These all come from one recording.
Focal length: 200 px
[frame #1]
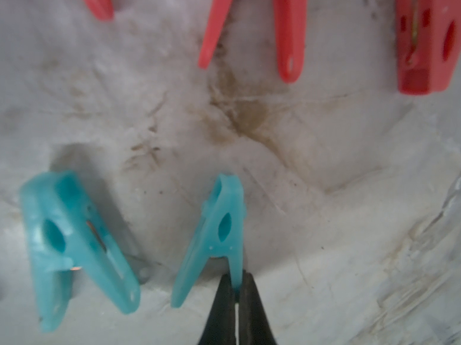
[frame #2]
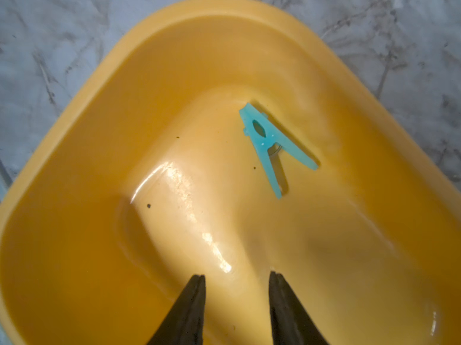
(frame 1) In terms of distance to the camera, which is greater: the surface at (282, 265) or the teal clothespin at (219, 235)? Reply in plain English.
The surface at (282, 265) is further away.

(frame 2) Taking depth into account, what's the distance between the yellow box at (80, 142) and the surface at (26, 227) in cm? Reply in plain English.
Around 4.3 cm.

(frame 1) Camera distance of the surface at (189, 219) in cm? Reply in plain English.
About 8.1 cm from the camera.

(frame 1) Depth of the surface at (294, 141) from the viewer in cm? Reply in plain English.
I'd say 7.8 cm.

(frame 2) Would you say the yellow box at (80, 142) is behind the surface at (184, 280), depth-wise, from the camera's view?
No.

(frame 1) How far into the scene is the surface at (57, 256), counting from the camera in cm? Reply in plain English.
6.3 cm.

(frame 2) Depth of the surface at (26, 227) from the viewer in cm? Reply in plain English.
I'd estimate 8.8 cm.

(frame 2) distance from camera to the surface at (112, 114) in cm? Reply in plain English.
Its depth is about 8.3 cm.

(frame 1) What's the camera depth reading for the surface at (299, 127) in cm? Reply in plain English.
The surface at (299, 127) sits about 7.6 cm away.

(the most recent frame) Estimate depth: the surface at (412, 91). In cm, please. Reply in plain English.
Depth: 11.8 cm.

